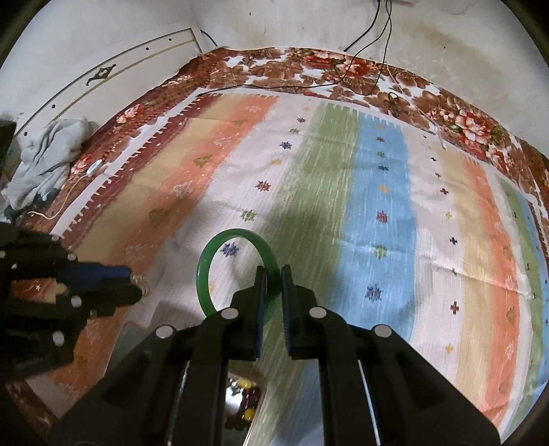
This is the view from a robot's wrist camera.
- Work out whether the point at (x=235, y=85) or the point at (x=148, y=265) is the more distant one.
- the point at (x=235, y=85)
- the depth at the point at (x=400, y=105)?
- 53.1cm
- Looking at this photo, what's the depth of the point at (x=187, y=303)?
- 22.4cm
- Along the viewing direction, how far away is the point at (x=453, y=258)?
- 24.0cm
- How far back from the lens is the point at (x=180, y=298)?
- 22.7cm
- what is distance of the point at (x=137, y=78) to the camera
- 59.9cm
- How much distance lies between the point at (x=137, y=78) and the point at (x=453, y=258), point to point?
- 115.7cm
